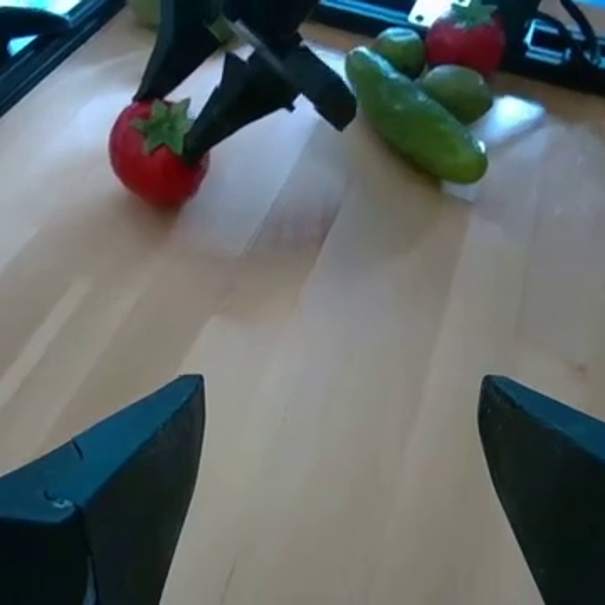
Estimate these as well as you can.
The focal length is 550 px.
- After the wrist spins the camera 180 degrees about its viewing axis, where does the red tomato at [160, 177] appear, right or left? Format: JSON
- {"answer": "right"}
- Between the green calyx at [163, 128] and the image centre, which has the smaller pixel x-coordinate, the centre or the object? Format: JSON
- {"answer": "the object"}
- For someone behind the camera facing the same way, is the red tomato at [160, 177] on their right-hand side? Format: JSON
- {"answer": "no"}
